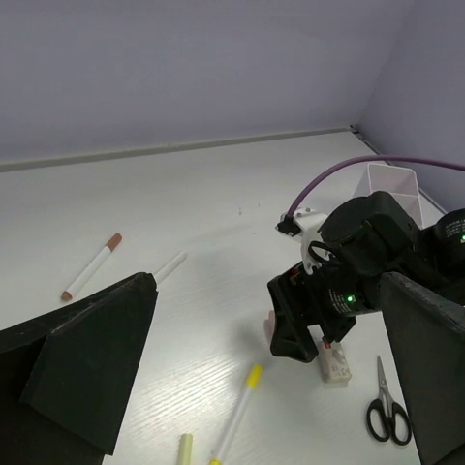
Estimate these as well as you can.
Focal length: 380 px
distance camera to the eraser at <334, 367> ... 19.2 in
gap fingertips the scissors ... 16.5 in
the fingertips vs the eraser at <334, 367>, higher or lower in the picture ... higher
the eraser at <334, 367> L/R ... right
